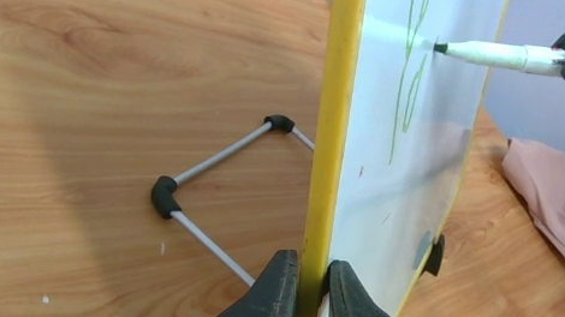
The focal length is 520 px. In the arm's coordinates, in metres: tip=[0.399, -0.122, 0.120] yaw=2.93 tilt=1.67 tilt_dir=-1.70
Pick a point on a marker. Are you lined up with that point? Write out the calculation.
Marker: at (528, 59)
Where the gripper would land if lowered vertically: (313, 267)
Offset right in the image: about 0.045 m
Offset up in the image: about 0.077 m
Image right, in the arm's axes = (cos(yaw), sin(yaw)) = (cos(2.93), sin(2.93)) = (-0.978, 0.210)
Image up, in the arm's axes = (-sin(yaw), cos(yaw)) = (-0.210, -0.978)
Move = offset right * image right + offset up * image up = 0.045 * (-0.978, 0.210) + 0.077 * (-0.210, -0.978) = (-0.060, -0.066) m
Goal = tip + move = (0.399, -0.122) + (-0.060, -0.066) = (0.339, -0.188) m
Distance to move = sqrt((-0.060)^2 + (-0.066)^2) = 0.089 m
Lined up (within 0.02 m)? 0.089 >= 0.02, so no
